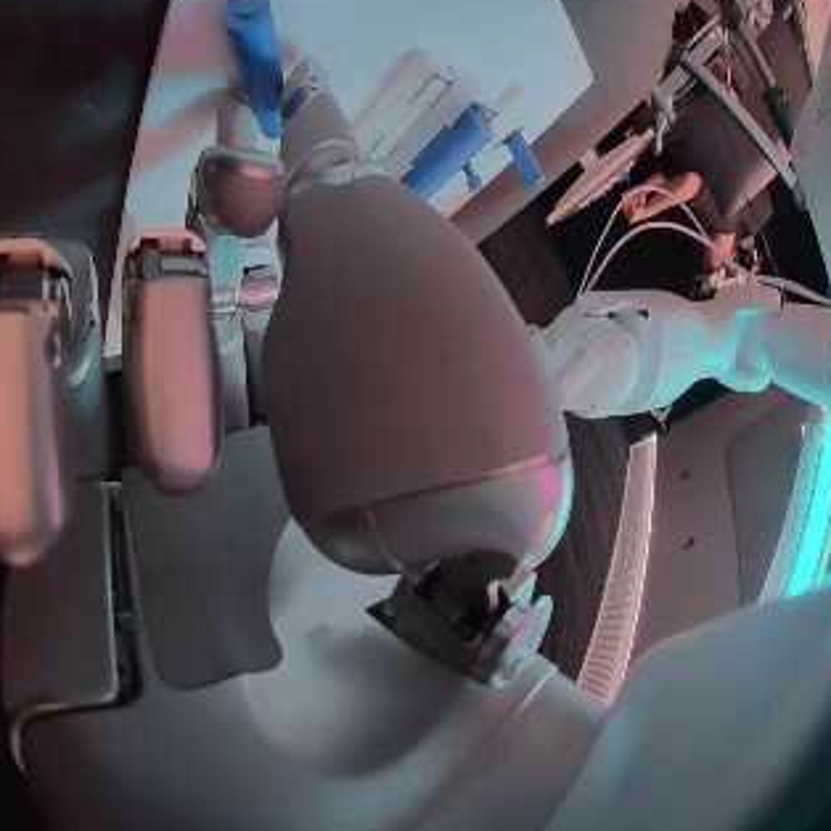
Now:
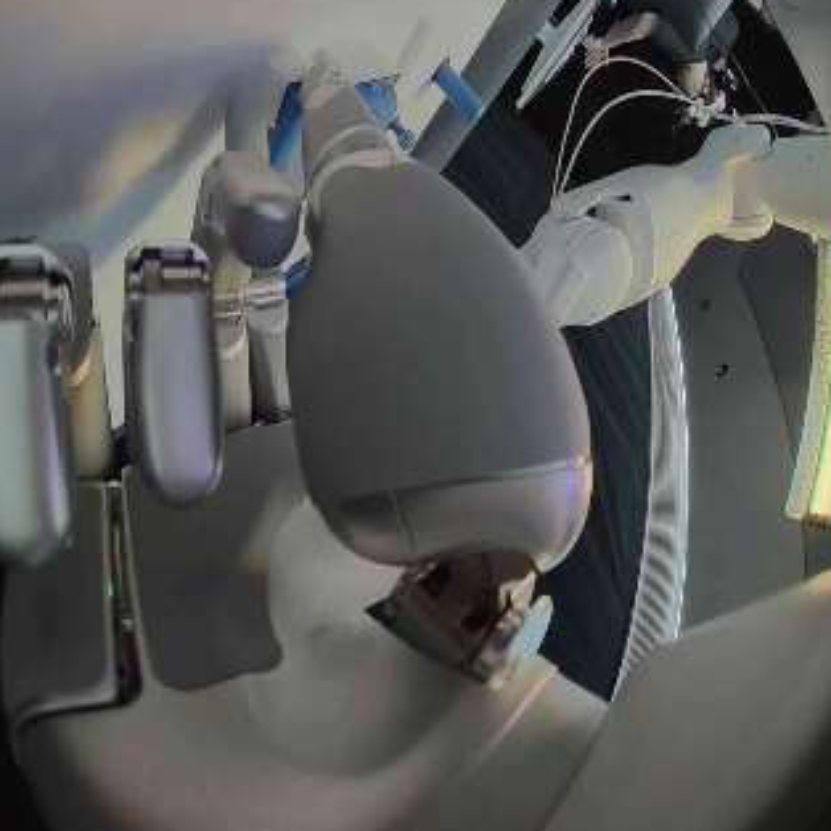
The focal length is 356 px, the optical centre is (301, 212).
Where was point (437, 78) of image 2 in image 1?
[510, 141]
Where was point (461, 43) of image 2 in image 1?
[532, 122]
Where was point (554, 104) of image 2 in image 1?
[581, 235]
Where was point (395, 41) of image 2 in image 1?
[493, 90]
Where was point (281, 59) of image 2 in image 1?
[429, 55]
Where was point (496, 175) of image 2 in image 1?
[511, 282]
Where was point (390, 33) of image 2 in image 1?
[493, 80]
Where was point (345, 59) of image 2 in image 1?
[465, 81]
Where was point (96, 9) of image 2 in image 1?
out of view
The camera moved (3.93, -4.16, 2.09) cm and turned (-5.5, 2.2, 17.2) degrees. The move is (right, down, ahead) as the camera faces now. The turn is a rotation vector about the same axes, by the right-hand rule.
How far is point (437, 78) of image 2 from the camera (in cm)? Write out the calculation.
Same point in image 1: (510, 141)
Lens distortion: too large to triangulate
Depth by eye: about 24.5 cm
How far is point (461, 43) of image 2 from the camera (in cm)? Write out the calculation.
Same point in image 1: (532, 122)
Lens distortion: too large to triangulate
Depth by eye: about 25.8 cm
